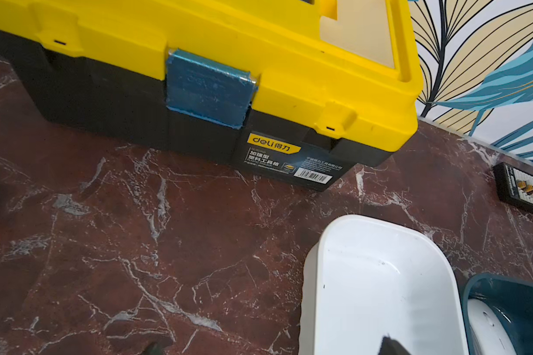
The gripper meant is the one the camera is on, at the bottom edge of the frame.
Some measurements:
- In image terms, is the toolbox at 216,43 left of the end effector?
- Yes.
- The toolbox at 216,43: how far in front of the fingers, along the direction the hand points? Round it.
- Roughly 0.16 m.
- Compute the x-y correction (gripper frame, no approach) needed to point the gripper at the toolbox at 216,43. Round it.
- 0.04 m left, 0.08 m up.
